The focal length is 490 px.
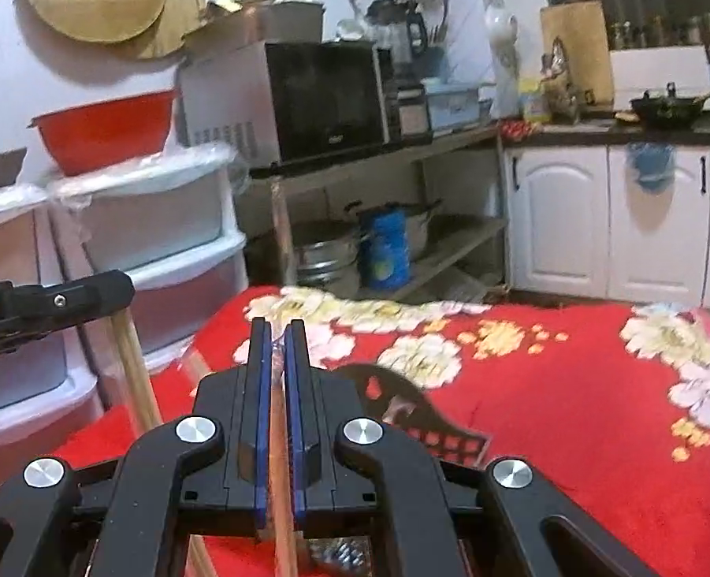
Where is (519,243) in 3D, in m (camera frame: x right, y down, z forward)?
(0.676, -0.166, 1.895)

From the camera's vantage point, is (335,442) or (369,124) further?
(369,124)

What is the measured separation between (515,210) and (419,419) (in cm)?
168.5

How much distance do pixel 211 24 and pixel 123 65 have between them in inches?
9.56

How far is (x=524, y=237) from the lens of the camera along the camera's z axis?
1872mm

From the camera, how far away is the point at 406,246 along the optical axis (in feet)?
4.304

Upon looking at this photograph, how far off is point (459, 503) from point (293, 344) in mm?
55

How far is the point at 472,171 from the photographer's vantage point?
6.175 ft

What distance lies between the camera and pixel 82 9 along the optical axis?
0.808 m

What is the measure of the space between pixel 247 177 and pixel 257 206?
177mm

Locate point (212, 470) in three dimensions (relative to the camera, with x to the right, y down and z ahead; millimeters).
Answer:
(-23, 32, 77)

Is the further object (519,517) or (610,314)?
(610,314)

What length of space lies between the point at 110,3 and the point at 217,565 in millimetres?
1110

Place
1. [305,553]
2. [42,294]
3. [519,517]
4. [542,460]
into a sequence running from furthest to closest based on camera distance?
[542,460] → [305,553] → [42,294] → [519,517]

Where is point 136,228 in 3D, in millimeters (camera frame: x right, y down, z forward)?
(-365, -94, 749)

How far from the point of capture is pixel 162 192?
760 millimetres

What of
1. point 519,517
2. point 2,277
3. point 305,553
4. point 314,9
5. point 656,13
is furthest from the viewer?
point 656,13

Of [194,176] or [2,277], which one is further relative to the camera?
[194,176]

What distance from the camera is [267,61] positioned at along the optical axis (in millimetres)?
870

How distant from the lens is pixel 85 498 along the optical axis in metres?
0.068

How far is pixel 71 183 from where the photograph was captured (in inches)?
25.54

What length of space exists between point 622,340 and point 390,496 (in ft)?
2.001

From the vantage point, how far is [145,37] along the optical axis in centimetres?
97.4
